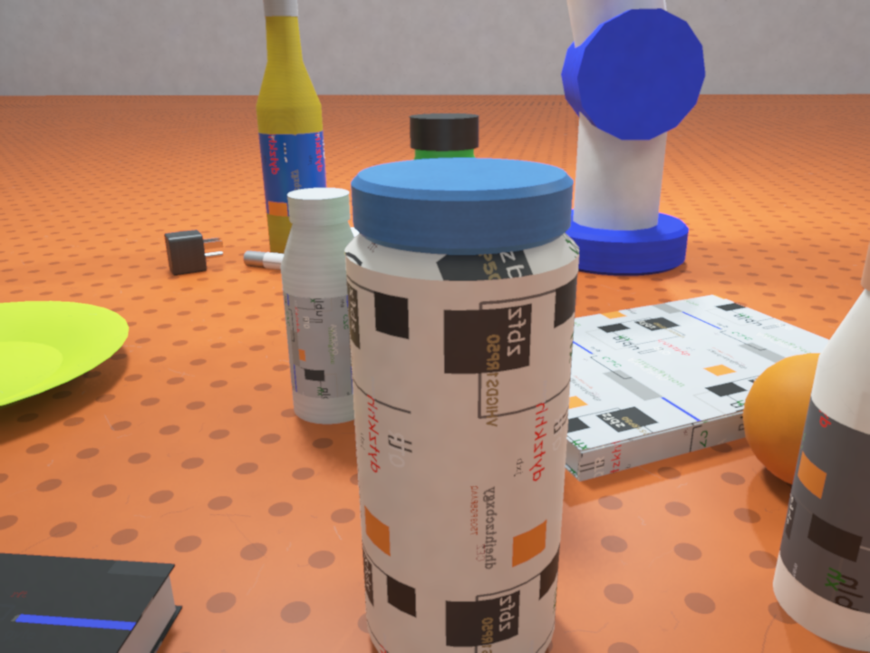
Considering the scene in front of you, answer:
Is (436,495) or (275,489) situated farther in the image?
(275,489)

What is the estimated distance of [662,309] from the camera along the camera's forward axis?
18.95 inches

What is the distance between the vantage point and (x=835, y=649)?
22.6 cm

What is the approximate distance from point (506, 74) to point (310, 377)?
3.30 meters

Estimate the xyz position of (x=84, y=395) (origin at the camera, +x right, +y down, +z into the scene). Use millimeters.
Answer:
(-201, 40, 403)

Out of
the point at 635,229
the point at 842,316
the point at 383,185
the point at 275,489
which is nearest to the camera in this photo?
the point at 383,185

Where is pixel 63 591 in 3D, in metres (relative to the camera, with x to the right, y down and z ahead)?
(-0.120, 0.086, 0.227)

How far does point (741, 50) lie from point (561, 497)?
3.51m

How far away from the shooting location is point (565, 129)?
5.935 ft

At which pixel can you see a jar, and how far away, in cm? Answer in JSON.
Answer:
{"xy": [461, 398], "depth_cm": 17.2}

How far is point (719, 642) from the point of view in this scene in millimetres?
229

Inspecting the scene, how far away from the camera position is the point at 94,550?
27.6 centimetres

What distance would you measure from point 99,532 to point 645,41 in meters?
0.50

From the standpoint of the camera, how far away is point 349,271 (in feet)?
0.60

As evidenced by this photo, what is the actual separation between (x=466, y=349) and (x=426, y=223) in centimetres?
3.1

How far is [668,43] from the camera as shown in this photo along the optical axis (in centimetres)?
54.7

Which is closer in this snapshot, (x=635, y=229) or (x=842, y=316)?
(x=842, y=316)

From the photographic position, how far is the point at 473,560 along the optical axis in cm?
19.0
